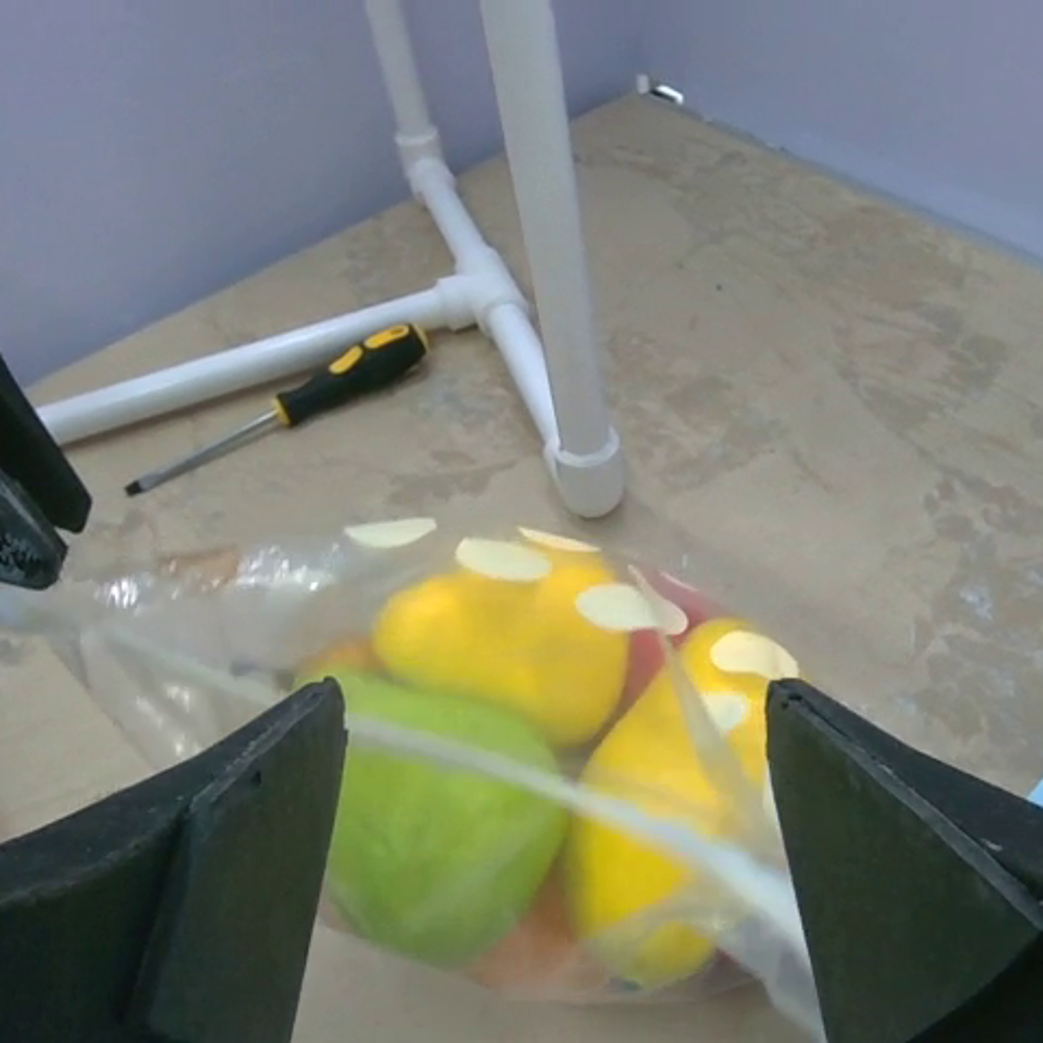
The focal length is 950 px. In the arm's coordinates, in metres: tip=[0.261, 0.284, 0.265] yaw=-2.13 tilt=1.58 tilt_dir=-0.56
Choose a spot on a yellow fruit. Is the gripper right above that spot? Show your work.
Yellow fruit: at (648, 770)
Where the gripper would land: below the picture
Gap right in the picture ~ 0.011 m
Gap up in the picture ~ 0.048 m
Picture right, in the arm's axes = (cos(yaw), sin(yaw)) = (cos(-2.13), sin(-2.13)) = (-0.531, -0.848)
Picture up, in the arm's axes = (-sin(yaw), cos(yaw)) = (0.848, -0.531)
Move = gap right * picture right + gap up * picture up = 0.011 * (-0.531, -0.848) + 0.048 * (0.848, -0.531) = (0.035, -0.035) m
Target = tip + move = (0.261, 0.284) + (0.035, -0.035) = (0.296, 0.249) m
Distance to move = sqrt(0.035**2 + (-0.035)**2) = 0.049 m
Lined up (within 0.02 m)? 0.049 >= 0.02, so no
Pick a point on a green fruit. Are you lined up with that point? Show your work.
Green fruit: at (444, 835)
Where the gripper would land: below the picture
Gap right in the picture ~ -0.043 m
Gap up in the picture ~ 0.030 m
Picture right, in the arm's axes = (cos(yaw), sin(yaw)) = (cos(-2.13), sin(-2.13)) = (-0.531, -0.848)
Picture up, in the arm's axes = (-sin(yaw), cos(yaw)) = (0.848, -0.531)
Move = gap right * picture right + gap up * picture up = -0.043 * (-0.531, -0.848) + 0.030 * (0.848, -0.531) = (0.048, 0.021) m
Target = tip + move = (0.261, 0.284) + (0.048, 0.021) = (0.309, 0.305) m
Distance to move = sqrt(0.048**2 + 0.021**2) = 0.052 m
Lined up (within 0.02 m)? 0.052 >= 0.02, so no
